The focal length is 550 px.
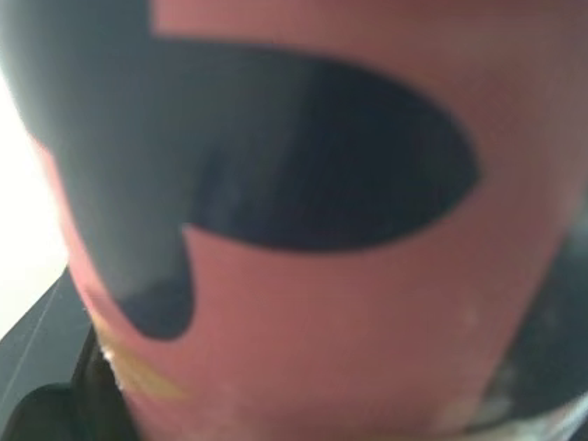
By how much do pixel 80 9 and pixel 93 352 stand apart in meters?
0.040

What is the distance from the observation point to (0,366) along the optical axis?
6.1cm

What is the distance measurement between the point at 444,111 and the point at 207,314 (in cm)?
3.0

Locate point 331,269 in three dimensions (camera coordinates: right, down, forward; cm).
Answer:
(0.3, 0.4, 4.8)

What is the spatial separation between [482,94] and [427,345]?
25 millimetres

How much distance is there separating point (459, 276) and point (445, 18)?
0.022m

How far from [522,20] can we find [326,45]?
0.043 ft

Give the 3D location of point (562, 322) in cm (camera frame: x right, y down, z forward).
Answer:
(2.6, 1.0, 5.5)

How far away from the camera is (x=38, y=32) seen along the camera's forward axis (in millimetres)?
43

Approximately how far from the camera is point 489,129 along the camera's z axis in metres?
0.041

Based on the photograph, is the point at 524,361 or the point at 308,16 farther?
the point at 524,361

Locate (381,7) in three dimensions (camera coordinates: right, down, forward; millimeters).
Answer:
(6, -14, 36)

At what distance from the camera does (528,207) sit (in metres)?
0.045

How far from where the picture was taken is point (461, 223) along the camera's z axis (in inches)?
1.79

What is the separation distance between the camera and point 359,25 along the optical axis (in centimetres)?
3.7

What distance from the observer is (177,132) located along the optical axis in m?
0.044

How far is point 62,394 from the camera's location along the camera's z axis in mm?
60

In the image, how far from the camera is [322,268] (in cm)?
4.8
